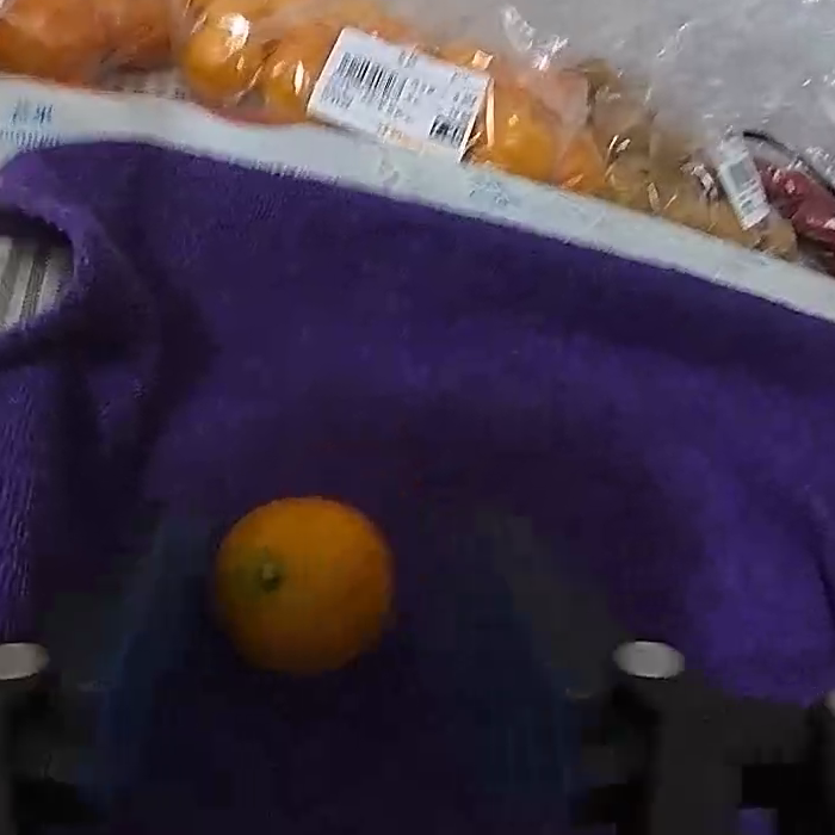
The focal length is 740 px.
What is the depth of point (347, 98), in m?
0.242
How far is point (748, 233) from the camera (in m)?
0.264
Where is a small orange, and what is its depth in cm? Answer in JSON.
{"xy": [304, 574], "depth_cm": 10.8}
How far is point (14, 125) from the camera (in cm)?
16.9
